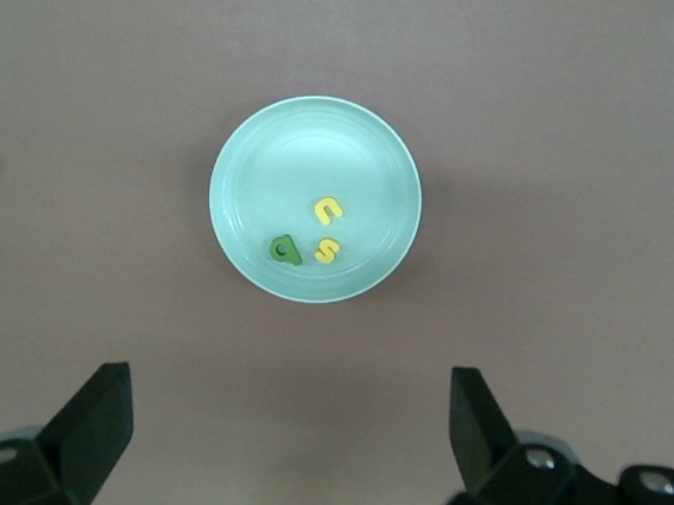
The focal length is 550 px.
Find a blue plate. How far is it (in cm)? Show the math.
Pixel: (315, 184)
Opposite edges: (209, 199), (420, 199)
Apparent size = 420 - 209 = 211 px
Real size ≈ 19.8 cm
Distance from the camera = focal length * real size / apparent size = 550 * 19.8 / 211 = 51.6 cm
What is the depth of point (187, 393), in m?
0.57
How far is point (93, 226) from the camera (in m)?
0.55
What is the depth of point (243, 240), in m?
0.53
